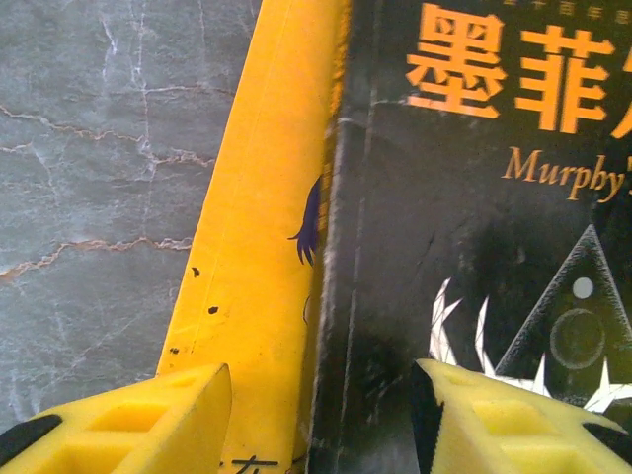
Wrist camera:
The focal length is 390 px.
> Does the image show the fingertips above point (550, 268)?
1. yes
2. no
2. no
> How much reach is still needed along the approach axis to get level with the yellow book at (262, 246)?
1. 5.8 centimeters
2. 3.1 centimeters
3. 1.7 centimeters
2. 3.1 centimeters
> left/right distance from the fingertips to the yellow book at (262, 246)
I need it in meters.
0.016 meters left
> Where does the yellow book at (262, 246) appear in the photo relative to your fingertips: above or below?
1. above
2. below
1. above
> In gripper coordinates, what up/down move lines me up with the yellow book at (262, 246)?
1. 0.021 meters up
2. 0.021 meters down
1. 0.021 meters up
